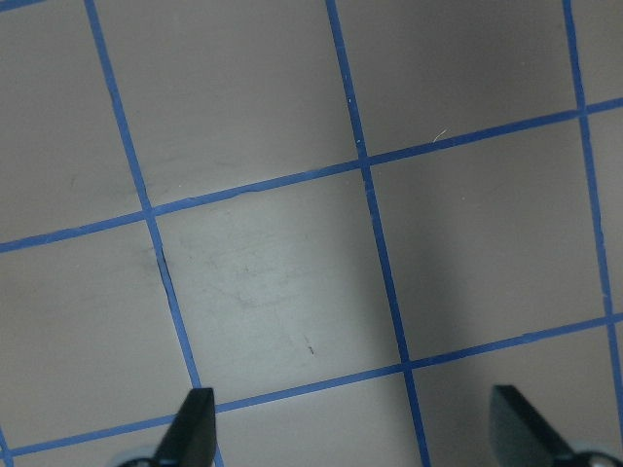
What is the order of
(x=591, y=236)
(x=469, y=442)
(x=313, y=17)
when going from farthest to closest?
(x=469, y=442) → (x=591, y=236) → (x=313, y=17)

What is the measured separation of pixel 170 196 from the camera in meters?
0.49

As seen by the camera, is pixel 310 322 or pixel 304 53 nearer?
pixel 304 53

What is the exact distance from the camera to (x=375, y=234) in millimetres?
500

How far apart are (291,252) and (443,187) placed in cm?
18.2

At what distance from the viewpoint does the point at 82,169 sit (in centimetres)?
48.4

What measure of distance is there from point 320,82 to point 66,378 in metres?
0.44

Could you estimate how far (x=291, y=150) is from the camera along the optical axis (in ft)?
1.59

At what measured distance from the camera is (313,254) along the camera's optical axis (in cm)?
50.2

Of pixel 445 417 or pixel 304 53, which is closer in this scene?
pixel 304 53

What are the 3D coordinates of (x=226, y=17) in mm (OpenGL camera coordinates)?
(-92, 222, -465)

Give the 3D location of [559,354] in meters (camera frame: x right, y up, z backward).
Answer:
(0.283, -0.142, -0.523)

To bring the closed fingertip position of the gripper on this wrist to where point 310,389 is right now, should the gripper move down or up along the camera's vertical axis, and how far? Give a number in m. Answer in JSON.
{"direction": "down", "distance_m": 0.124}

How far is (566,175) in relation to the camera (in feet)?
1.62

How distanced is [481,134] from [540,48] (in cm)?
10.8

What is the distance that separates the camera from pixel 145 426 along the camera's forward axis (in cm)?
52.6

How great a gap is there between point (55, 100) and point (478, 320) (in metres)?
0.52

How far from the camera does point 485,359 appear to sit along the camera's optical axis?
522 millimetres

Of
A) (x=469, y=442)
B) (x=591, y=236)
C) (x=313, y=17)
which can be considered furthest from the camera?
(x=469, y=442)

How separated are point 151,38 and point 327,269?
0.31 meters

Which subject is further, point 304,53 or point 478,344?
point 478,344

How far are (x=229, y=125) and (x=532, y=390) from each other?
1.518ft

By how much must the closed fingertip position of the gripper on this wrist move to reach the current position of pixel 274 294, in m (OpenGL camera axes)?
(-0.059, -0.011, -0.347)

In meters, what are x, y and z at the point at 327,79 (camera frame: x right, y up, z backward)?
(0.012, 0.162, -0.476)

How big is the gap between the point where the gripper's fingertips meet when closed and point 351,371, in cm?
37.7

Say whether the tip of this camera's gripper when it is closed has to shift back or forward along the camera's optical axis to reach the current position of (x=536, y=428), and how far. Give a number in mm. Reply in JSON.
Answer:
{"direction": "back", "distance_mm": 43}

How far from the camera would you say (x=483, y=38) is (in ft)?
1.55
